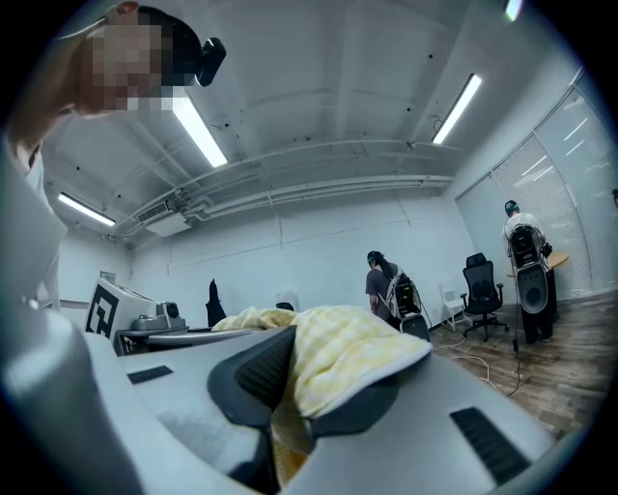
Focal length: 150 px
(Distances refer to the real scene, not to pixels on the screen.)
### I'd like to know the distance between the point at [346, 133] and the point at [231, 216].
257 cm

### How far does the point at [229, 234] lie from the point of view of this shot?
241 cm

### How much distance separates the camera from the point at [231, 216]?
250 cm

### Is the point at [218, 287] in front of the point at [197, 220], as seen from the camera?
Yes

